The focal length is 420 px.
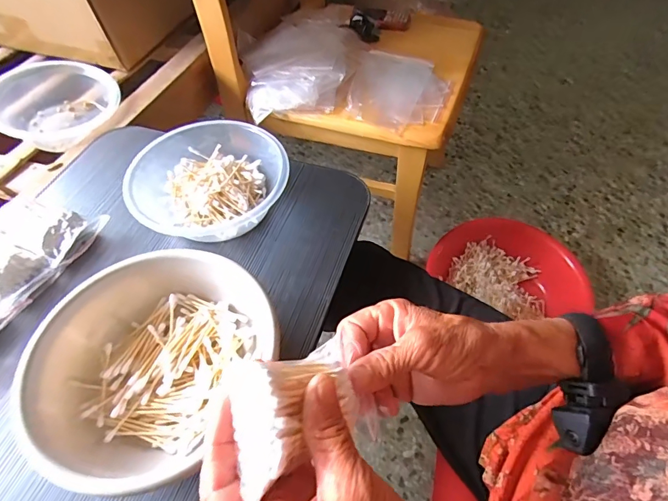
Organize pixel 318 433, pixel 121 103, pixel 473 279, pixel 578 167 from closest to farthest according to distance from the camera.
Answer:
pixel 318 433 → pixel 121 103 → pixel 473 279 → pixel 578 167

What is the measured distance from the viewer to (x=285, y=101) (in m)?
0.712

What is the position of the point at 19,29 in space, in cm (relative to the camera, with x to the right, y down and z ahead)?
(-53.7, -37.9, 76.0)

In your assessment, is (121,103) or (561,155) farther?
(561,155)

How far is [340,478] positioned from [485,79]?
152.7 cm

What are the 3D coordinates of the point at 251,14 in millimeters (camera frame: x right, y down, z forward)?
(-197, -569, 1024)

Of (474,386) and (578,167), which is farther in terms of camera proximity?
(578,167)

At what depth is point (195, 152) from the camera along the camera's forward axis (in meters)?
0.513

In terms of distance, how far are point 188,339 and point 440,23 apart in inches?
32.00

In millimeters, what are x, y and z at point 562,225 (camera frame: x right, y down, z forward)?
(609, -66, 1067)

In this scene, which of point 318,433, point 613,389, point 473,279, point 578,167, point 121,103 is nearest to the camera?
point 318,433

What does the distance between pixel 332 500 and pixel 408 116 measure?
61.7 cm

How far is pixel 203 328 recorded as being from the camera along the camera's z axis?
1.304 feet

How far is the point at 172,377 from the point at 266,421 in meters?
0.192

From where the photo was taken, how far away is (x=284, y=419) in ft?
0.672

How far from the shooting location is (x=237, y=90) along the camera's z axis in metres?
0.742

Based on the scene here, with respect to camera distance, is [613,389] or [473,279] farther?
[473,279]

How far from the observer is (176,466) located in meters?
0.323

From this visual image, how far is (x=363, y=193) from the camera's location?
0.510 metres

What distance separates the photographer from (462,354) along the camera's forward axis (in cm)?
27.6

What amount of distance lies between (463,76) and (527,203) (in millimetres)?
486

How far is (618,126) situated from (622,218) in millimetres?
381

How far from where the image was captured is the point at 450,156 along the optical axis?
1232 mm
